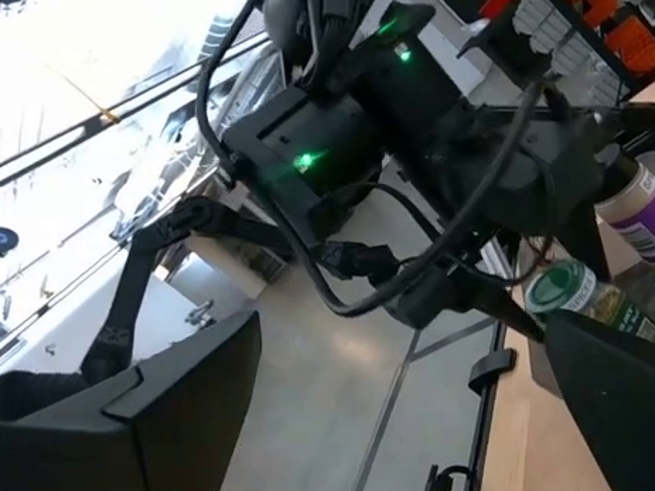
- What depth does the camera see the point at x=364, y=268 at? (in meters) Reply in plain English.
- The estimated depth of the point at x=364, y=268 from the camera is 0.783 m.
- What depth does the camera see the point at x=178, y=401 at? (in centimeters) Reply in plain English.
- The point at x=178, y=401 is at a depth of 7.0 cm.
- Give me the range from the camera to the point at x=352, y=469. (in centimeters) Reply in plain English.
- In this image, the depth of the point at x=352, y=469 is roughly 231.5 cm.
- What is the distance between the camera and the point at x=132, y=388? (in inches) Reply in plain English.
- The estimated depth of the point at x=132, y=388 from the camera is 2.7 in.
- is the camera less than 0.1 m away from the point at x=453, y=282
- No.
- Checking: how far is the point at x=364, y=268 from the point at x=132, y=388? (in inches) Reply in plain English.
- The Euclidean distance from the point at x=364, y=268 to the point at x=132, y=388 measures 28.4 in.
